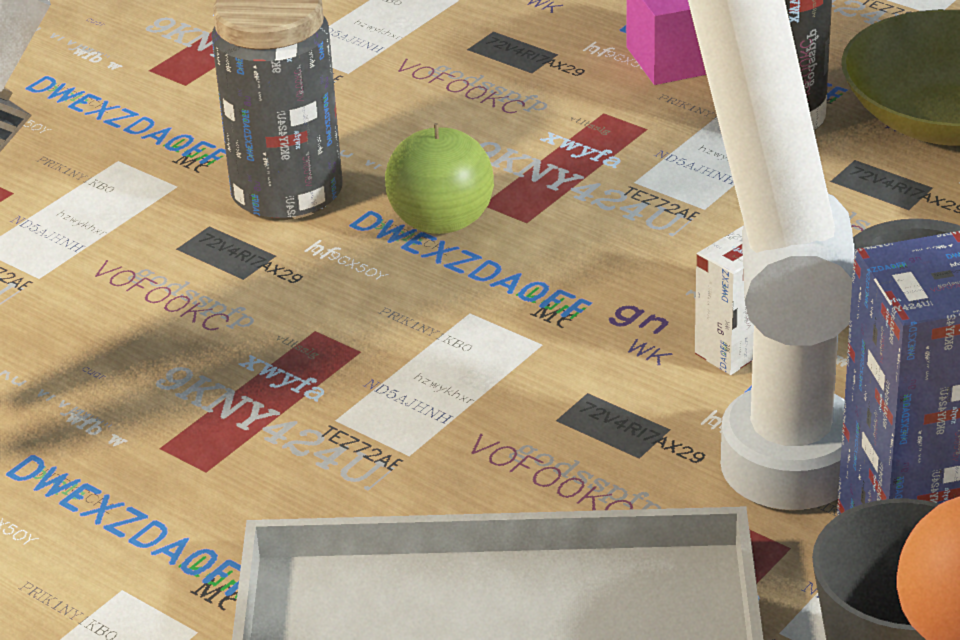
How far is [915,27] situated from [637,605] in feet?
1.866

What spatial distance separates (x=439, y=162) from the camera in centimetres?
147.3

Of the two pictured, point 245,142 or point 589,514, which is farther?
point 245,142

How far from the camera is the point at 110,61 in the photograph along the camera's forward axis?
1700 millimetres

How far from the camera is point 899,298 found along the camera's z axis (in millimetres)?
1149

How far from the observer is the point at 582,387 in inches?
54.47

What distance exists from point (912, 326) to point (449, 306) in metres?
0.387

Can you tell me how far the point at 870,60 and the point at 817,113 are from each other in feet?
0.222

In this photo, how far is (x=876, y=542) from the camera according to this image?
1.183 m

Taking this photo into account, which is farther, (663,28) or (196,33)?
(196,33)

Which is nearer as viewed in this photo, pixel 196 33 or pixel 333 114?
pixel 333 114

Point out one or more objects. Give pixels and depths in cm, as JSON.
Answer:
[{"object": "jar", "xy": [277, 105], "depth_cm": 147.5}]

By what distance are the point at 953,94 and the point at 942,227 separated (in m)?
0.188

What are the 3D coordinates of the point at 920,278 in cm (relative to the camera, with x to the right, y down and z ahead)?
(21.2, -2.0, 116.1)

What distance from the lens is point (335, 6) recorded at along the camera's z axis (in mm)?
1750

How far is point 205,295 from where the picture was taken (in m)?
1.470

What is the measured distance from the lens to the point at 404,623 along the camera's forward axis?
1230 mm

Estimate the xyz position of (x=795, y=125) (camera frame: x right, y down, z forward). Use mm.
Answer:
(153, -94, 1168)
